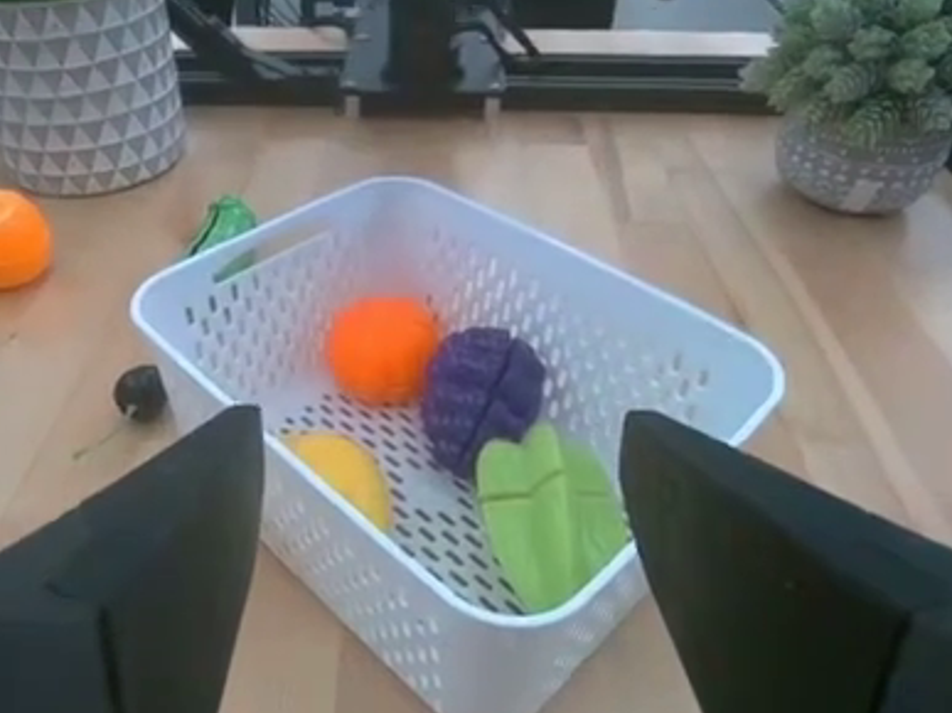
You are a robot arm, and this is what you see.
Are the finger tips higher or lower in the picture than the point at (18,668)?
higher
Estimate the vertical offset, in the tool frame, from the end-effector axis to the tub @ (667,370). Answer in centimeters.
down: 6.2 cm
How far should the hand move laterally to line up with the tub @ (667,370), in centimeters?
right: 9.8 cm
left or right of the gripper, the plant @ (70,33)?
left
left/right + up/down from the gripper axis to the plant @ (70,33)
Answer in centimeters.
left: 18.9 cm / up: 5.3 cm
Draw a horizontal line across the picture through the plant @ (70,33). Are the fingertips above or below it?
below
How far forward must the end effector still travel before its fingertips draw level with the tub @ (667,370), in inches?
6.8 in
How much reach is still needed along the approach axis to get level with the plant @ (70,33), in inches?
15.8 in
